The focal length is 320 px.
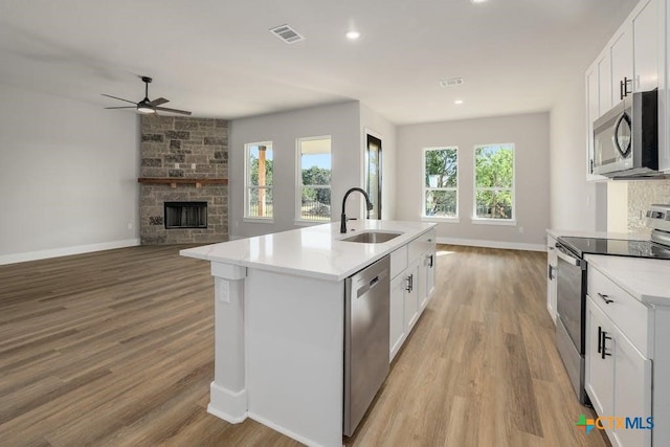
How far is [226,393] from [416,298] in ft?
5.34

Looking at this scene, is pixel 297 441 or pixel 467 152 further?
pixel 467 152

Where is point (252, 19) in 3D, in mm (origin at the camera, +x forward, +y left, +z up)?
(3164, 802, 1993)

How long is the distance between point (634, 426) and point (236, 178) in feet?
25.1

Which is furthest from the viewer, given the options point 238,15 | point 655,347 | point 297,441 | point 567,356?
point 238,15

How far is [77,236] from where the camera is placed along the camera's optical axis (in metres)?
6.24

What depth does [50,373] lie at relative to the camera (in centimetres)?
212

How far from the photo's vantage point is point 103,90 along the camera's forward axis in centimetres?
540

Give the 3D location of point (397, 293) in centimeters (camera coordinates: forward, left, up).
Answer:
(219, -42, -47)

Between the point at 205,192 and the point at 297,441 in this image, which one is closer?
the point at 297,441

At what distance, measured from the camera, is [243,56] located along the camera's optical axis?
403 cm

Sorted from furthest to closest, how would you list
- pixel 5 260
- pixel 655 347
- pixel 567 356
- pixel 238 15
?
pixel 5 260
pixel 238 15
pixel 567 356
pixel 655 347

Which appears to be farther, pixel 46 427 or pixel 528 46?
pixel 528 46

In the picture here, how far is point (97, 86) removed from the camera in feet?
17.0

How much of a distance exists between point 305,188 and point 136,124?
157 inches

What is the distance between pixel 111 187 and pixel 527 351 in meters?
7.64

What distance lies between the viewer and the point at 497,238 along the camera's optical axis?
279 inches

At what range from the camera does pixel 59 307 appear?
3.31m

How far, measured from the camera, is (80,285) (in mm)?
4090

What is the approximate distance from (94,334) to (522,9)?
471 centimetres

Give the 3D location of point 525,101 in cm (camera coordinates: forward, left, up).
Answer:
(580, -340, 219)

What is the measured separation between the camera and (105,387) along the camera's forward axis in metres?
1.97

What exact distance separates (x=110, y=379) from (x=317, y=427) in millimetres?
1460
